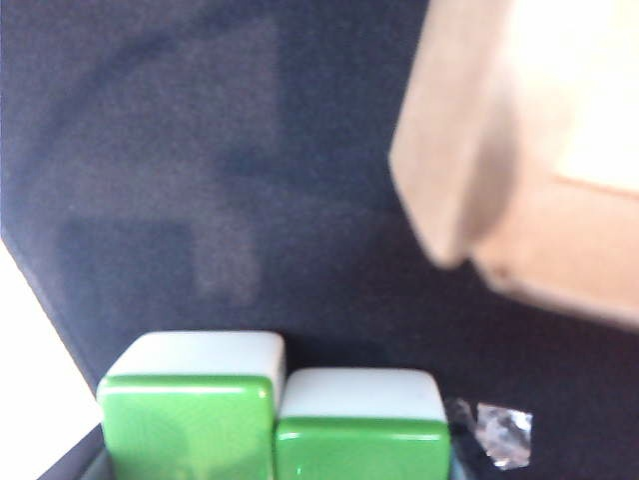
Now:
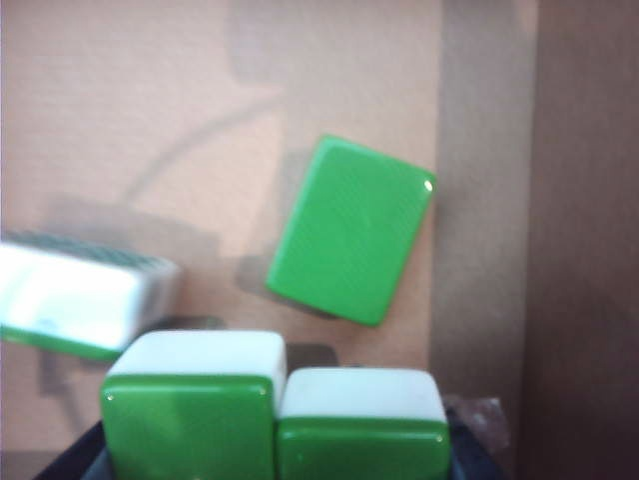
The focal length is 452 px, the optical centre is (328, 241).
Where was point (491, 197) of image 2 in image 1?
out of view
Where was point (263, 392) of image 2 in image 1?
moved
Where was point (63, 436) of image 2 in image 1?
out of view
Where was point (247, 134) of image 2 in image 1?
out of view
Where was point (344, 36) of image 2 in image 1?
out of view
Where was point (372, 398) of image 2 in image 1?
moved
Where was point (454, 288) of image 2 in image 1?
out of view
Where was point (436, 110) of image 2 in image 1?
out of view
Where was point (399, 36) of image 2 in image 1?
out of view
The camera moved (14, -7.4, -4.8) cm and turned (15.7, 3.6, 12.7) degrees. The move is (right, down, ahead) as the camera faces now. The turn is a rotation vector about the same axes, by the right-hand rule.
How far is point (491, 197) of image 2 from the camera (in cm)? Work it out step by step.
Same point in image 1: out of view, so can't triangulate
Depth by eye ≈ 14.0 cm
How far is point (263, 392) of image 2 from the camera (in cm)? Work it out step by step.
Same point in image 1: it moved, so can't triangulate
Depth by eye ≈ 8.2 cm
